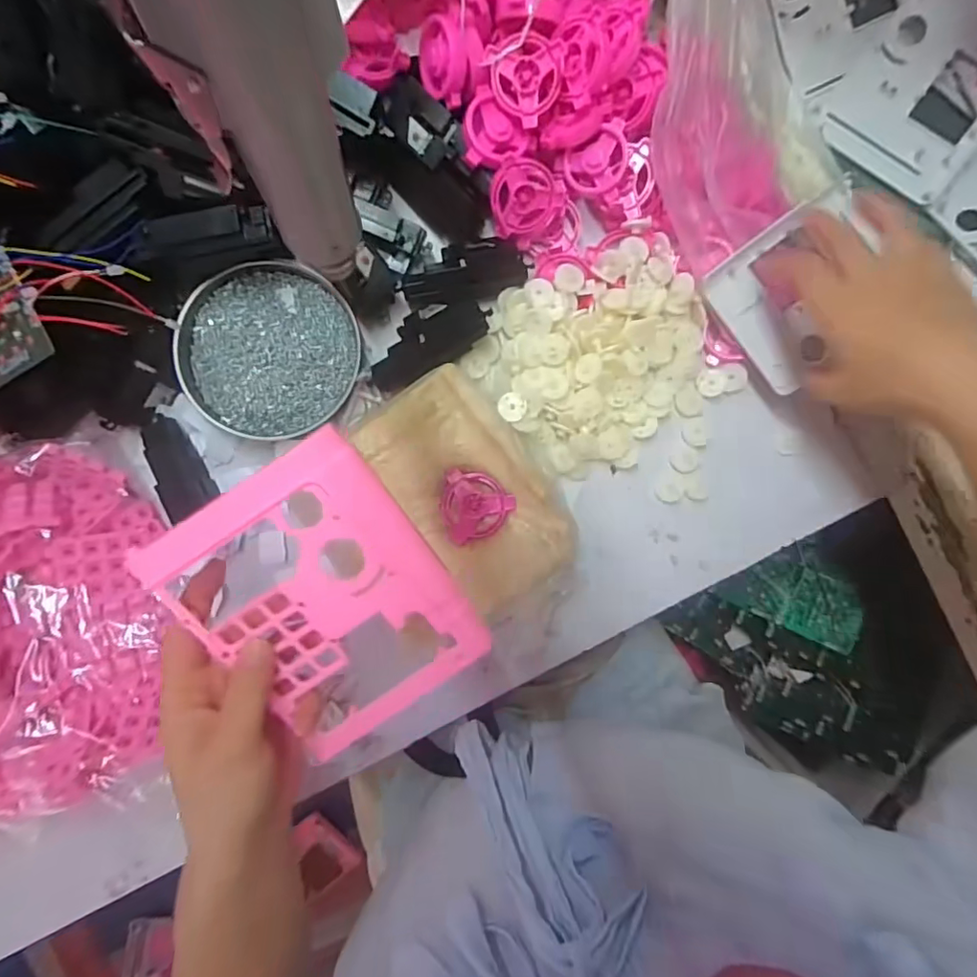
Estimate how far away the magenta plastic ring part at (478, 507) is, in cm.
42.3
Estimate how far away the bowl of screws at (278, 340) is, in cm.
42.5
